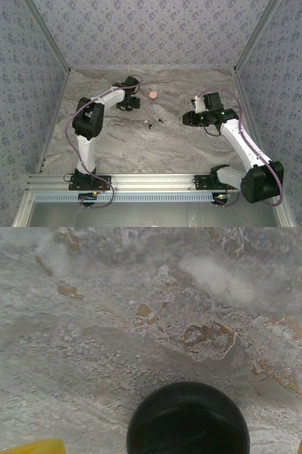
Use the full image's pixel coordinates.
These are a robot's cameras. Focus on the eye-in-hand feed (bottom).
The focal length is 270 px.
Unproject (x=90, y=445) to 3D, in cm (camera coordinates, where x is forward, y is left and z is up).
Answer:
(12.6, 2.9, -5.0)

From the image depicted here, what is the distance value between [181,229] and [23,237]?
0.07 meters

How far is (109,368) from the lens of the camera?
122 millimetres

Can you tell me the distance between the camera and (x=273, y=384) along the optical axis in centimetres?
11.2

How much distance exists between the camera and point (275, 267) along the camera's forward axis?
108 millimetres

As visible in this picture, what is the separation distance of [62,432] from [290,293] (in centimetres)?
12.1

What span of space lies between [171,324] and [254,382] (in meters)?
0.04

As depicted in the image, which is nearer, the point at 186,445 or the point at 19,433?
the point at 186,445

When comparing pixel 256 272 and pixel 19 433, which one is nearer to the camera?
pixel 256 272

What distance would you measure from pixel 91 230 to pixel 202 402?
0.09 m

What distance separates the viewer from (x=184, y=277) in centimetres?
11.4

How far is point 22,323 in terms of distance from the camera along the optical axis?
126 millimetres

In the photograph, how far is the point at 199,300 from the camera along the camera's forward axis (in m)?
0.11

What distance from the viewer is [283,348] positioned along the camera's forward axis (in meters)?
0.11

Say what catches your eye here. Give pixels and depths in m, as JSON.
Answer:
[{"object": "charging case", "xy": [187, 442], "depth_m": 0.096}]

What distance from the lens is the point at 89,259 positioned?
0.12 metres

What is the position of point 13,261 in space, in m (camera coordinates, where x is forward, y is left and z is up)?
(0.124, 0.061, 0.035)
